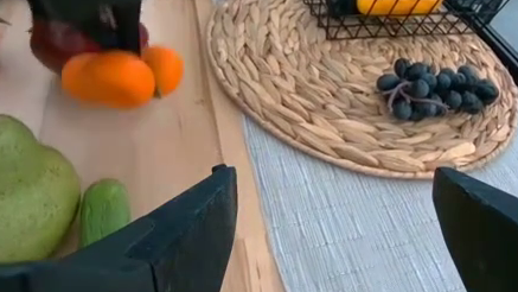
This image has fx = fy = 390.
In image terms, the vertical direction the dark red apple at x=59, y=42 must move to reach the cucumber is down.
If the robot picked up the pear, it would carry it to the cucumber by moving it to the right in the frame.
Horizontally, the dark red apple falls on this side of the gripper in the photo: left
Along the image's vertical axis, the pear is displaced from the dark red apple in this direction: down.
